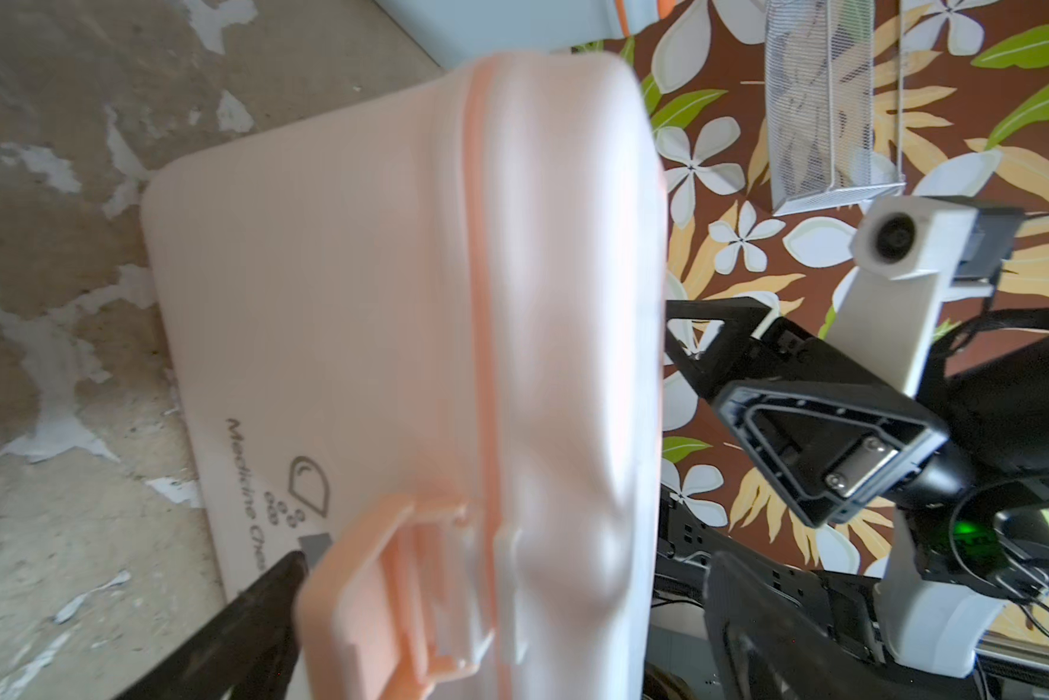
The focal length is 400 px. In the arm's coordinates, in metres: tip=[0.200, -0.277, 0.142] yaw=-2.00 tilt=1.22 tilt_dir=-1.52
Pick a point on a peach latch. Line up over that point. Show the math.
Peach latch: at (372, 586)
Where the gripper would land: (509, 577)
Gap right in the image ≈ -0.030 m
Gap up in the image ≈ 0.010 m, ignoring height (the point only appears below the landing spot because of the viewpoint)
Image right, in the arm's axes = (cos(yaw), sin(yaw)) = (cos(-2.00), sin(-2.00)) = (-0.416, -0.909)
Image up, in the arm's axes = (-sin(yaw), cos(yaw)) = (0.909, -0.416)
Move = gap right × image right + gap up × image up = -0.030 × (-0.416, -0.909) + 0.010 × (0.909, -0.416) = (0.022, 0.023) m
New position = tip + move = (0.200, -0.277) + (0.022, 0.023) = (0.222, -0.254) m
Length of the move = √(0.022² + 0.023²) = 0.032 m
Lined up already (within 0.02 m)? 0.032 ≥ 0.02, so no
